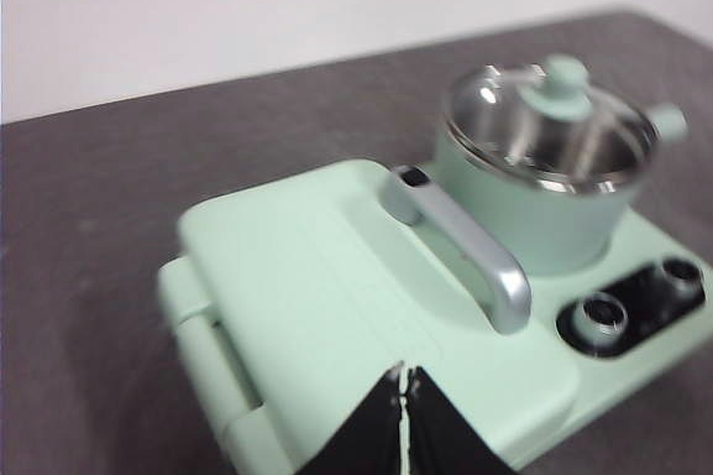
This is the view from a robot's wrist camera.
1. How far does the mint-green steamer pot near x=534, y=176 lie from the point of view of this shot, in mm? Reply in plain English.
The distance from the camera to the mint-green steamer pot near x=534, y=176 is 362 millimeters.
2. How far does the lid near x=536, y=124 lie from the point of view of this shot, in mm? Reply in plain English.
The distance from the camera to the lid near x=536, y=124 is 410 millimeters.
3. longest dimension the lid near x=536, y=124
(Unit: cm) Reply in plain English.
The physical length of the lid near x=536, y=124 comes to roughly 15.6 centimeters.
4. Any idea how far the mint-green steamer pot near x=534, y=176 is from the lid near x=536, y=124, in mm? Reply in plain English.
In the real scene, the mint-green steamer pot near x=534, y=176 and the lid near x=536, y=124 are separated by 67 millimeters, point to point.
